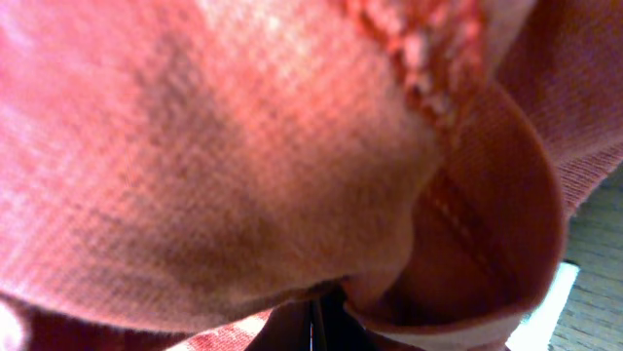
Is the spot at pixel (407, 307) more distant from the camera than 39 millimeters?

Yes

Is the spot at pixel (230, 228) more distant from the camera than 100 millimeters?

No

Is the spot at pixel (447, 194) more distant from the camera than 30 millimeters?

Yes

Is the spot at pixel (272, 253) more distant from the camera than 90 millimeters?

No

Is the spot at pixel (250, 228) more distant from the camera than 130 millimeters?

No

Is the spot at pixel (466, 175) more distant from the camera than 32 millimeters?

Yes

